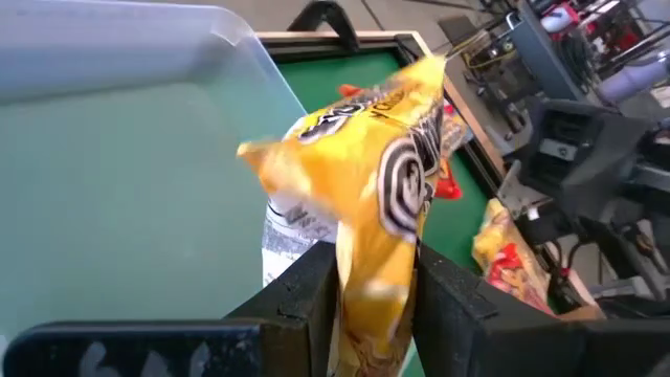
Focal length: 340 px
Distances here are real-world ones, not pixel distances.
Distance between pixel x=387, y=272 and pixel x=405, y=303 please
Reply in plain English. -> A straight line from pixel x=387, y=272 to pixel x=405, y=303 would be 9 mm long.
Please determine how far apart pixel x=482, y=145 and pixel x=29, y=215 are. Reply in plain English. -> As the crow flies, pixel x=482, y=145 to pixel x=29, y=215 is 592 mm.
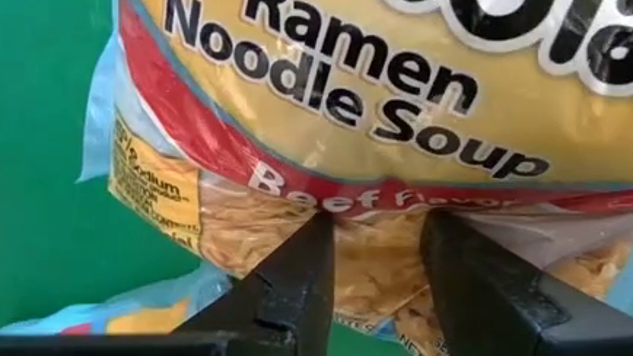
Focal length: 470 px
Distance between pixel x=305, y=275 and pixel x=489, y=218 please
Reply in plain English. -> A straight line from pixel x=305, y=275 to pixel x=489, y=218 would be 39 mm long.
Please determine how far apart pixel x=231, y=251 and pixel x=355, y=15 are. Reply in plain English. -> As the crow flies, pixel x=231, y=251 to pixel x=355, y=15 is 61 mm.
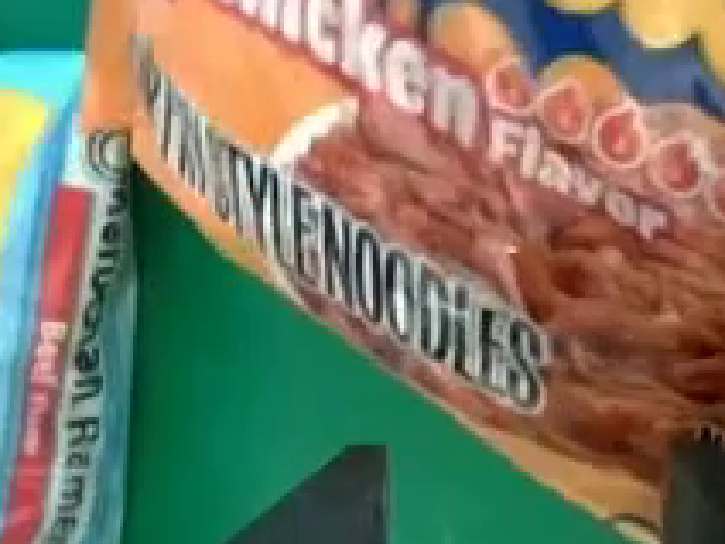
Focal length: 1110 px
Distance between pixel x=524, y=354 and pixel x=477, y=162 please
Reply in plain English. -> A straight line from pixel x=524, y=354 to pixel x=477, y=162 would be 18 mm long.
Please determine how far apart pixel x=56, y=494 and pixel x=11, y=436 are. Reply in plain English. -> As the crow flies, pixel x=56, y=494 to pixel x=11, y=436 is 13 mm.
